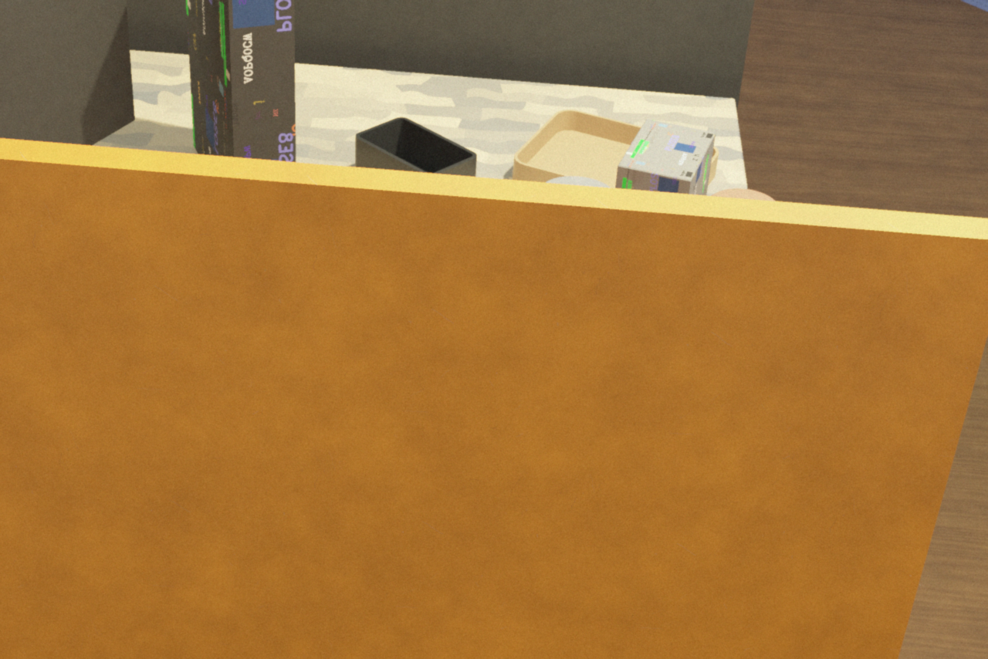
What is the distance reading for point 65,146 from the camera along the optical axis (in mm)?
770

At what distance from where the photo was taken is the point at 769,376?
31.40 inches

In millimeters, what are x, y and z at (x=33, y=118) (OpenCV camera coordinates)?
(-392, -180, 1371)

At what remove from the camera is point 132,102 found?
4.879ft

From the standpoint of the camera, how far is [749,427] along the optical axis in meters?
0.815

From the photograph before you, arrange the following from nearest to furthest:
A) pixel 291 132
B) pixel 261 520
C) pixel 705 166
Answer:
pixel 261 520
pixel 705 166
pixel 291 132

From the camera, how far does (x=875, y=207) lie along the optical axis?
3.501 meters

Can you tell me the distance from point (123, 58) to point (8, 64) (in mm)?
151

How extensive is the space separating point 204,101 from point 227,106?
112 millimetres

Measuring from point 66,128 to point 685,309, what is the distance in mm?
806

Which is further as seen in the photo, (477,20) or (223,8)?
(477,20)

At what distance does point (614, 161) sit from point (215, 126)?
0.411m

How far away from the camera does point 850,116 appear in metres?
3.870

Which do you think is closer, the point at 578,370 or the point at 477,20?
the point at 578,370

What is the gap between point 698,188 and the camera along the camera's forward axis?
134.1cm

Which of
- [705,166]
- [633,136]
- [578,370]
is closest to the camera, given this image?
[578,370]

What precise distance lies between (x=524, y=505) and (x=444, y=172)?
0.715 meters

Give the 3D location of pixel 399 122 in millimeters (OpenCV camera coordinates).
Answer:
(-94, -207, 1608)

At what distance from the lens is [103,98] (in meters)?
1.448

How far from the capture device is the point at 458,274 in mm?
776

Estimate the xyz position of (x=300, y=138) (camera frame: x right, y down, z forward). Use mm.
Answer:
(-199, -197, 1662)

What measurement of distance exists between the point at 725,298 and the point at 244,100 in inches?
29.38

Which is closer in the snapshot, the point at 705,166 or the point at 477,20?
the point at 705,166
